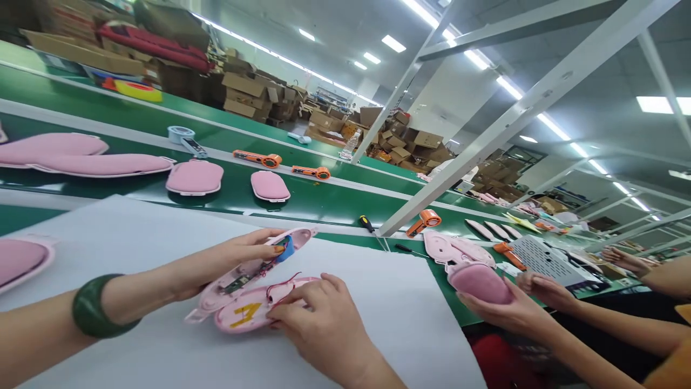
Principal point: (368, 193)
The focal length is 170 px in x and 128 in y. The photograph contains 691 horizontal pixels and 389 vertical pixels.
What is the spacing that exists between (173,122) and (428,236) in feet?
4.016

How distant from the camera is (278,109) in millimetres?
3507

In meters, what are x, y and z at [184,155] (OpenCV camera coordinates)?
(-0.645, -0.179, 0.599)

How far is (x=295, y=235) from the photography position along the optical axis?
321mm

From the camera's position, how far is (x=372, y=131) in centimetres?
100.6

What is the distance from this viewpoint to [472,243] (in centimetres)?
73.8

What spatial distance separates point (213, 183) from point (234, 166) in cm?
17.5

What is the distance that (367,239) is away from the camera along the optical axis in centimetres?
54.0

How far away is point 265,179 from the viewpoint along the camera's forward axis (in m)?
0.535

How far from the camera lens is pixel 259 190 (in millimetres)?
507

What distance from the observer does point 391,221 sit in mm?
544

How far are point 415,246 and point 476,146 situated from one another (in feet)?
1.632

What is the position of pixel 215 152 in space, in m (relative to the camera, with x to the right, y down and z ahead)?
(-0.541, -0.193, 0.601)

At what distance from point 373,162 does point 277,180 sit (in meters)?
1.265

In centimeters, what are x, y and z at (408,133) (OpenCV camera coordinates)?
(89.8, -179.4, 381.3)

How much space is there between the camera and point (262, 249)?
22.7cm
